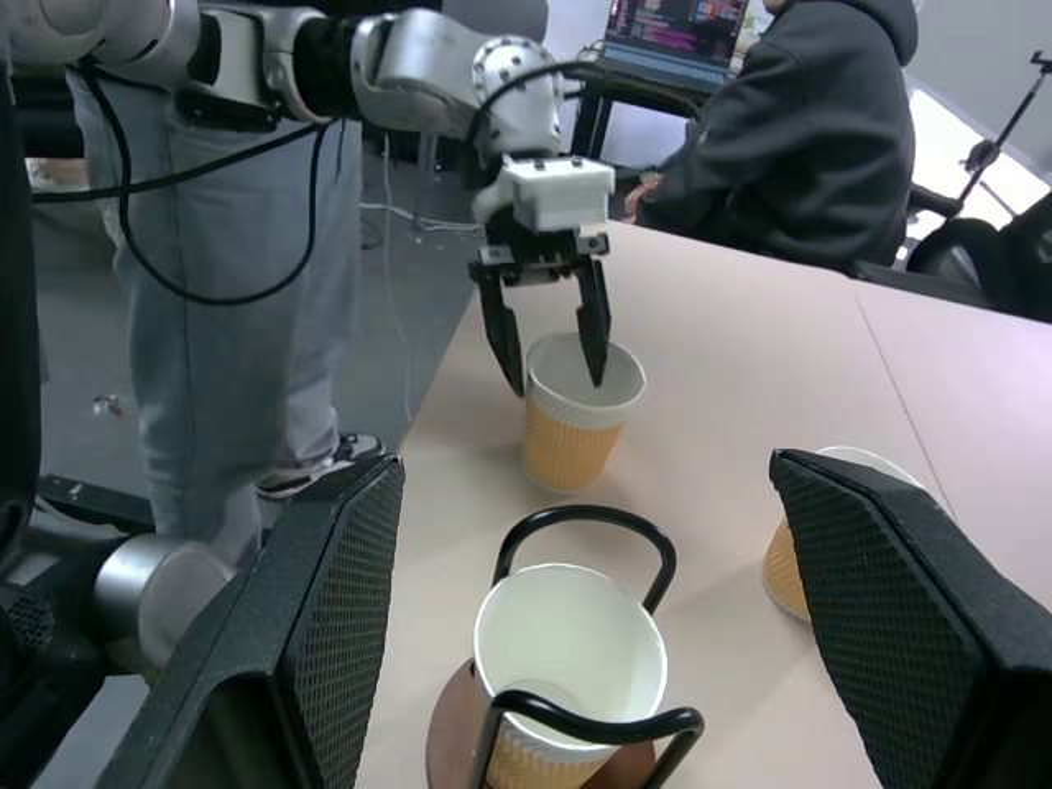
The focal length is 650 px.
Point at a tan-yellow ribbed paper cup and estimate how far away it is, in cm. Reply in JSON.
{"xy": [576, 418], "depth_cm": 36.7}
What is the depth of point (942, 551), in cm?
7.0
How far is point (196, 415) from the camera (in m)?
0.773
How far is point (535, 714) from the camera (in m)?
0.189
